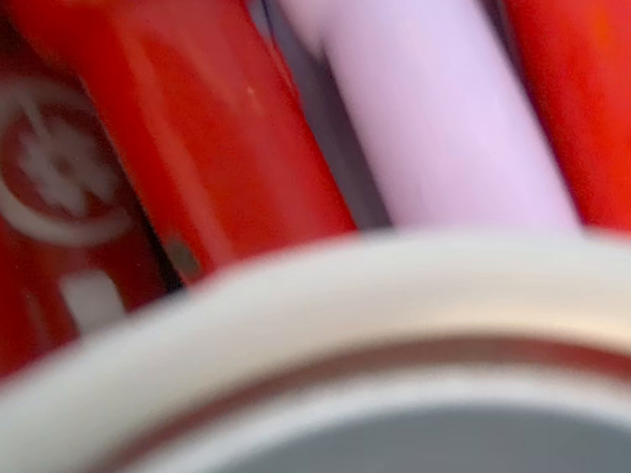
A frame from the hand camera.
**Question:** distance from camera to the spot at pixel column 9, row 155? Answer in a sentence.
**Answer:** It's roughly 14.7 cm from the lens.

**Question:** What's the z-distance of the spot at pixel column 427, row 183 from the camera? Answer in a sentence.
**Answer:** It's about 10.8 cm away.

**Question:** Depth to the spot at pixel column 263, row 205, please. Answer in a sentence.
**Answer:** I'd estimate 11.2 cm.

